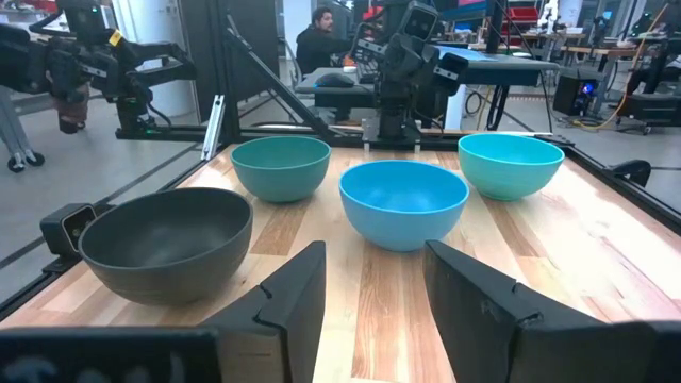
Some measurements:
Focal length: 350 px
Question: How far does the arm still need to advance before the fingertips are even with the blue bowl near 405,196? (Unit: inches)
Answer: 13.8

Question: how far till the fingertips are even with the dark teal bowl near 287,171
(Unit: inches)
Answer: 13.4

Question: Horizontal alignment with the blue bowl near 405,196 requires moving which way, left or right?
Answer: right

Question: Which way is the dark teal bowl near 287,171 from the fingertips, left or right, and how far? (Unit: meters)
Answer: left: 0.082

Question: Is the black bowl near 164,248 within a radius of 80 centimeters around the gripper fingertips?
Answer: yes

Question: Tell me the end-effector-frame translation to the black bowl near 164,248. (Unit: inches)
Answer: left: 7.9, down: 5.0, forward: 8.9

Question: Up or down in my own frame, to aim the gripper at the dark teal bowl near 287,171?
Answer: down

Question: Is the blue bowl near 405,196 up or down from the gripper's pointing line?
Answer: down

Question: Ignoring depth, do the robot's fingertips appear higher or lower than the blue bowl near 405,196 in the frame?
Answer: lower

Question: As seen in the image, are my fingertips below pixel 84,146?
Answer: yes

